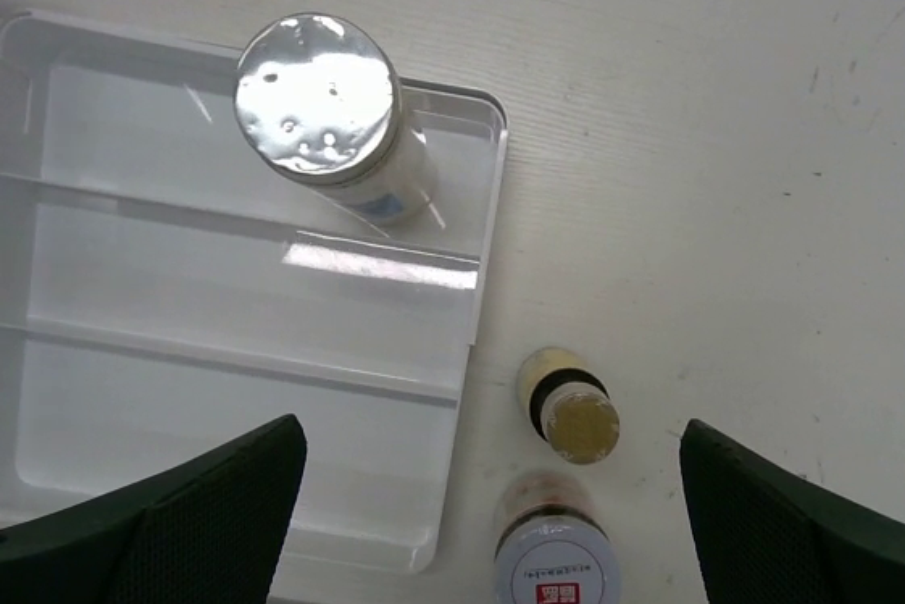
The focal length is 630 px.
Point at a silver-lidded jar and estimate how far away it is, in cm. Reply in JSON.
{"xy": [325, 112], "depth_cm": 22.0}
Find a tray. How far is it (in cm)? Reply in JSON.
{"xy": [191, 297], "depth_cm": 37.1}
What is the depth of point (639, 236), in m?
0.381
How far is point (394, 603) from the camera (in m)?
0.396
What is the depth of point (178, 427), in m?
0.378
